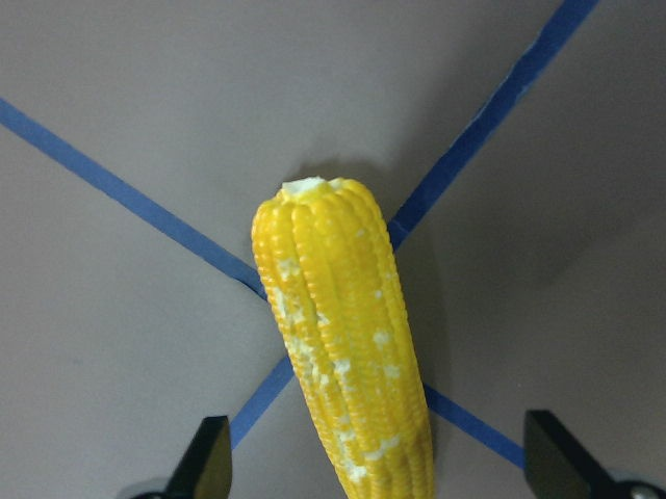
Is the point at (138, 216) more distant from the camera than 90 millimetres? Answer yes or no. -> yes
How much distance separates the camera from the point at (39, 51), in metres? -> In this image, the depth of the point at (39, 51) is roughly 0.190 metres.
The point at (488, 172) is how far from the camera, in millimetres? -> The z-distance from the camera to the point at (488, 172) is 192 millimetres.
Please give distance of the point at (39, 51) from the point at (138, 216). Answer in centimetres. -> The real-world distance between the point at (39, 51) and the point at (138, 216) is approximately 7.4 centimetres.
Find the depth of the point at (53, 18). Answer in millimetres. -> From where the picture was taken, the point at (53, 18) is about 185 millimetres away.
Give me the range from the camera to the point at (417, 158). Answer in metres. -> The point at (417, 158) appears at a camera distance of 0.193 metres.
